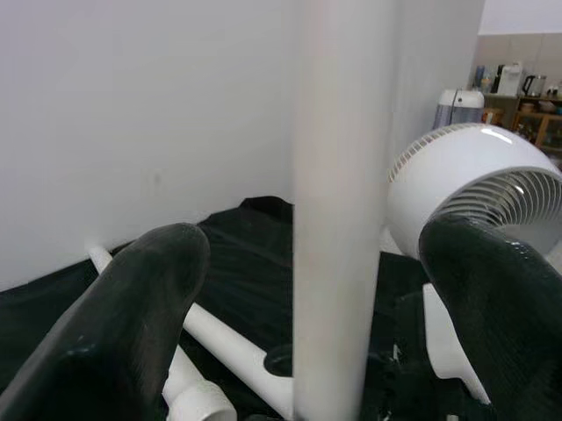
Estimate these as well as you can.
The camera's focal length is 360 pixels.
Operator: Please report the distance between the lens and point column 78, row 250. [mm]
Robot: 576 mm.
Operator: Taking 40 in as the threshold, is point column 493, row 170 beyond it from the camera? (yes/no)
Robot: no
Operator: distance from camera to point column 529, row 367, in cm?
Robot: 6.2 cm from the camera.
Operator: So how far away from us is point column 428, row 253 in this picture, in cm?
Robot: It's 9.6 cm away.
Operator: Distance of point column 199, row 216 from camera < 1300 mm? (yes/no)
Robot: yes
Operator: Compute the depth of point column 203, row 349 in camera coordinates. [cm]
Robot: Point column 203, row 349 sits about 43.1 cm away.
